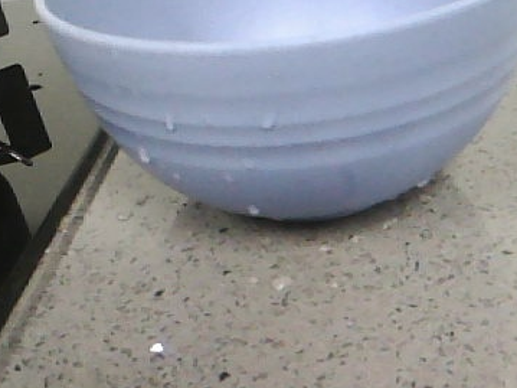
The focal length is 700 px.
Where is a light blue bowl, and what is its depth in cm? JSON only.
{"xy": [288, 72], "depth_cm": 15.6}
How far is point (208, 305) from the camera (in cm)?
19.9
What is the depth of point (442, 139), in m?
0.185
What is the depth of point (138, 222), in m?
0.236
